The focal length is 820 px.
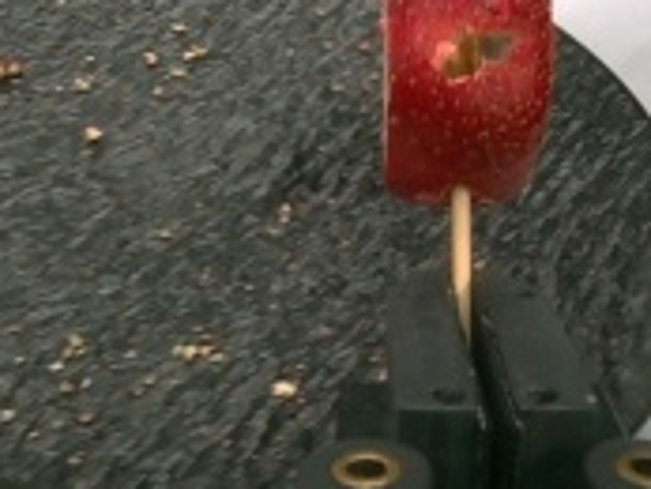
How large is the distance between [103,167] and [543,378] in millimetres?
160

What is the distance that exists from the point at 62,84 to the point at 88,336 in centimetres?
8.5

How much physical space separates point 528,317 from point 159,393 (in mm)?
101

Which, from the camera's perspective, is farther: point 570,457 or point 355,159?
point 355,159

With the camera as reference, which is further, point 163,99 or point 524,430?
point 163,99

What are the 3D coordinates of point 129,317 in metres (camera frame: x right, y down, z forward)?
(-0.042, 0.016, 0.181)

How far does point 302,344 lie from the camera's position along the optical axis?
7.04 inches

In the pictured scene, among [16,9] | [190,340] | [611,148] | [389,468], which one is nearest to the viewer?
[389,468]

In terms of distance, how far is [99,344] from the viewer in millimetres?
174

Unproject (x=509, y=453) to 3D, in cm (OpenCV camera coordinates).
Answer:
(1.7, 1.9, 7.3)

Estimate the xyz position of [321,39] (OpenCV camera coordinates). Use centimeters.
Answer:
(-0.1, -6.2, 25.1)

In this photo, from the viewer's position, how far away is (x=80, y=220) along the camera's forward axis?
0.654ft

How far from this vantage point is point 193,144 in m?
0.221

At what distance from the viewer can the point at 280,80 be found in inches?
9.46

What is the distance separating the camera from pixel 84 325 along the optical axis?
6.99 inches

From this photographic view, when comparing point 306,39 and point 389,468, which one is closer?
point 389,468

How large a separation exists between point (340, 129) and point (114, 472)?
11.7 centimetres

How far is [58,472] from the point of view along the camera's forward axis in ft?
0.483

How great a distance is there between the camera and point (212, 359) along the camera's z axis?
175 mm

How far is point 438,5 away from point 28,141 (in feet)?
0.512

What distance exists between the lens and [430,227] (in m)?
0.205

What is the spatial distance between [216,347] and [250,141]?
0.069 metres

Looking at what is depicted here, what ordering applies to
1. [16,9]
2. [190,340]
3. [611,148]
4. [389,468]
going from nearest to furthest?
[389,468] < [190,340] < [611,148] < [16,9]
